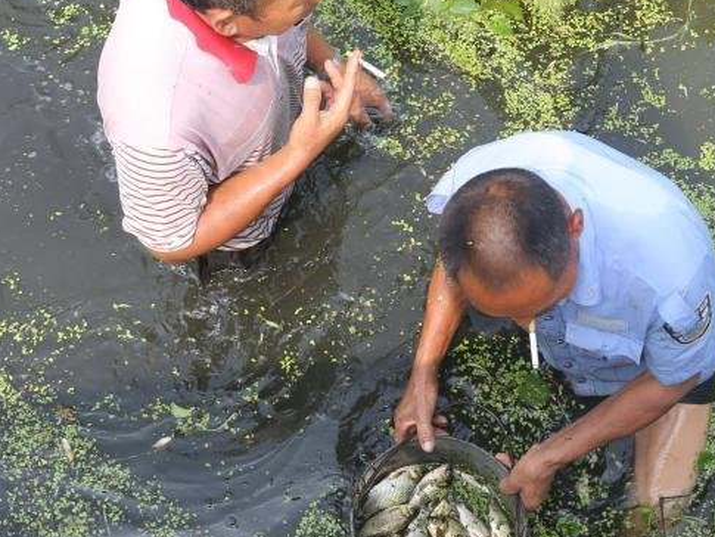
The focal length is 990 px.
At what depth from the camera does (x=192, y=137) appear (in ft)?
6.94

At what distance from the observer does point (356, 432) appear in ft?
9.09

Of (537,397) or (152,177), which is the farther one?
(537,397)

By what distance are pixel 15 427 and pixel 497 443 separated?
4.40 ft

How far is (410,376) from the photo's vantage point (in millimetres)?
2700

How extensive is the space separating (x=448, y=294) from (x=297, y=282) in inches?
30.3

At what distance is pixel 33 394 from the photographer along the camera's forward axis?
2824 mm

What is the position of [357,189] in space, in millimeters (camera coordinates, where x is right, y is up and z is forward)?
(0, 247, 3102)

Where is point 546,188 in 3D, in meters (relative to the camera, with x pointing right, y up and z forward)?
(0.35, 0.15, 1.81)

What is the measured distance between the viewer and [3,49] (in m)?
3.35

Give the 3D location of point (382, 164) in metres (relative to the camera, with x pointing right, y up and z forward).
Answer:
(0.08, 0.33, 3.14)

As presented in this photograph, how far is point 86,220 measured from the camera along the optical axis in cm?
308

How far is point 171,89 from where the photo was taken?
6.67 feet

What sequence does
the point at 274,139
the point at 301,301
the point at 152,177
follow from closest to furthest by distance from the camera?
1. the point at 152,177
2. the point at 274,139
3. the point at 301,301

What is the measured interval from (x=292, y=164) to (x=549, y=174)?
1.96 ft

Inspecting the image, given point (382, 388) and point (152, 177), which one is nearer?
point (152, 177)

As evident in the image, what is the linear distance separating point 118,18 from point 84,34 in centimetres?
139

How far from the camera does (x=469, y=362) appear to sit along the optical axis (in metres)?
2.83

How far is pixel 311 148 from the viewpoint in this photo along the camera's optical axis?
2.26m

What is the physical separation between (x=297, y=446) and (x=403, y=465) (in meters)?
0.37

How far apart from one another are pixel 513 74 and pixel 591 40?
1.00ft

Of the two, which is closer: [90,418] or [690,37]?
[90,418]

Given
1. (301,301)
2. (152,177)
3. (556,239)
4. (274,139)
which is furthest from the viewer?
(301,301)
